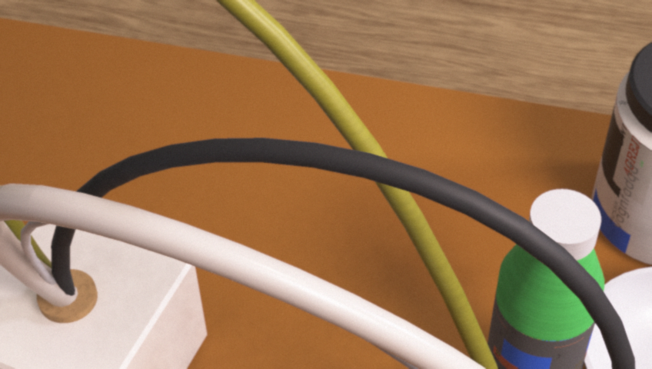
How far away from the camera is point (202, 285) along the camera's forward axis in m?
0.666

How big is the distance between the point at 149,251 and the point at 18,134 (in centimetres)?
19.8

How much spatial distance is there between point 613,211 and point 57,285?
0.311 meters

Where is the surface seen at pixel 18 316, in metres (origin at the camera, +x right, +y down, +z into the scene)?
(-0.150, 0.065, 0.569)

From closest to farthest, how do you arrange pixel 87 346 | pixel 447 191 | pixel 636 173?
1. pixel 447 191
2. pixel 87 346
3. pixel 636 173

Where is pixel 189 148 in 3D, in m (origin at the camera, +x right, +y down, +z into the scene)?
(-0.049, -0.013, 0.415)

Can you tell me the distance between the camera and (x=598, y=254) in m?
0.675

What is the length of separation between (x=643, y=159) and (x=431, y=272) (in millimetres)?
204

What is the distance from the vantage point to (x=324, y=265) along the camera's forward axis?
2.211 ft

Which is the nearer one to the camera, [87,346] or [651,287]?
[87,346]

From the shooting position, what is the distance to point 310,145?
39.3 centimetres

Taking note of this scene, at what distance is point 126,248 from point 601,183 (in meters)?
0.271

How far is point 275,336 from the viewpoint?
643mm

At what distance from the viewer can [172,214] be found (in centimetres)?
70.0

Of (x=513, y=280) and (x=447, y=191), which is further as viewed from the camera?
(x=513, y=280)

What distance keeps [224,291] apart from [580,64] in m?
1.103

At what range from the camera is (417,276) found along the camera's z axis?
2.190 feet

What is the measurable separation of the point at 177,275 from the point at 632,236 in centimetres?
25.8

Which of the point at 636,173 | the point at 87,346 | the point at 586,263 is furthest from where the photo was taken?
the point at 636,173

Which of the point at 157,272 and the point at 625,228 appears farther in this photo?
the point at 625,228

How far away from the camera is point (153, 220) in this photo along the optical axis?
1.371ft

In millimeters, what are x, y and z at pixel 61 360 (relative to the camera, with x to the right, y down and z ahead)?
(-126, 84, 552)

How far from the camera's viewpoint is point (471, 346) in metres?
0.477
